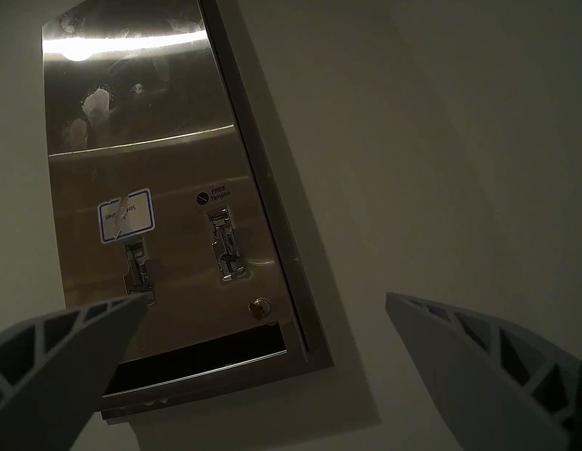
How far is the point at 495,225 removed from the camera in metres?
0.42

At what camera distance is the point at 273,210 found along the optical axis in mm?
466

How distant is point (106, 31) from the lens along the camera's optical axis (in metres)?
0.52

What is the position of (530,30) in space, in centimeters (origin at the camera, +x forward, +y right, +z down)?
(43.8, 33.4, -26.4)

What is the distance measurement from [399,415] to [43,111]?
0.74m

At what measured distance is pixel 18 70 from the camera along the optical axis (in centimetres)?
61.7

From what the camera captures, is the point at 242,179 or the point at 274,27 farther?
the point at 274,27

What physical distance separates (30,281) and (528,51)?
2.696ft

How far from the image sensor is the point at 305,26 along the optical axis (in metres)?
0.51

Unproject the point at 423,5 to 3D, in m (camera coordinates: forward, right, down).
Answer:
(0.478, 0.197, -0.317)

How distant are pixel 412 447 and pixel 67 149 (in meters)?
0.61

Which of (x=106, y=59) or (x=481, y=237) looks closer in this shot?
(x=481, y=237)

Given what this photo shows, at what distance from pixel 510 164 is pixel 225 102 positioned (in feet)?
1.21

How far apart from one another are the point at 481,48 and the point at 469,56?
0.02m

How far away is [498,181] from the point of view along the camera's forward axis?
0.42 metres

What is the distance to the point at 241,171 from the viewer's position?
17.38 inches

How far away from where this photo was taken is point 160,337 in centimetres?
42.5

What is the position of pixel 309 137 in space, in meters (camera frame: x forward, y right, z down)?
(0.480, 0.026, -0.119)

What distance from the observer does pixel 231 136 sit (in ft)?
1.48

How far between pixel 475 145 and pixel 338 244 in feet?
0.69

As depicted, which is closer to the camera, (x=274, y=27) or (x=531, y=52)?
(x=531, y=52)
